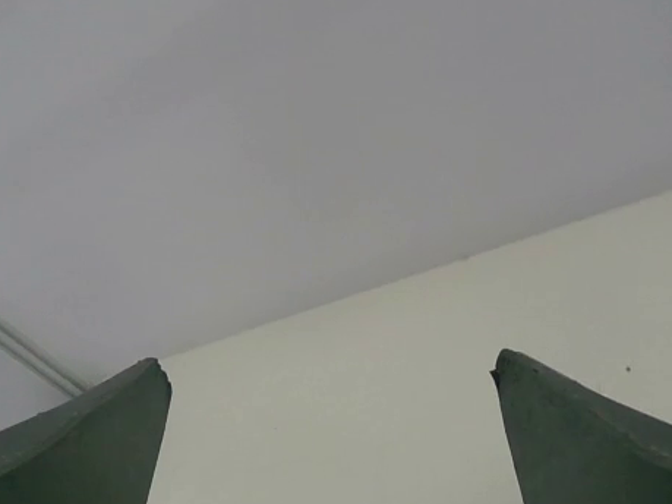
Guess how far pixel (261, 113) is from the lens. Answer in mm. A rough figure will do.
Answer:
The range from the camera to pixel (261, 113) is 660 millimeters.
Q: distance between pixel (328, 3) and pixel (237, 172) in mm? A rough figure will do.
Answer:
Straight-line distance, pixel (328, 3) to pixel (237, 172): 228 millimeters.
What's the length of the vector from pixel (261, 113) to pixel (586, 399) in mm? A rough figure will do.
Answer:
A string stretched from pixel (261, 113) to pixel (586, 399) would measure 599 millimeters.
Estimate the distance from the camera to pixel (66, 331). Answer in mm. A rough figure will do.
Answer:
From the viewpoint of this photo, pixel (66, 331) is 958 millimeters away.
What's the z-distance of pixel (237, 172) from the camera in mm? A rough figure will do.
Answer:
The z-distance from the camera to pixel (237, 172) is 712 millimeters.
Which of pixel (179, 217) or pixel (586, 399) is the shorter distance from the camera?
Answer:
Between pixel (179, 217) and pixel (586, 399), the one more in the foreground is pixel (586, 399).
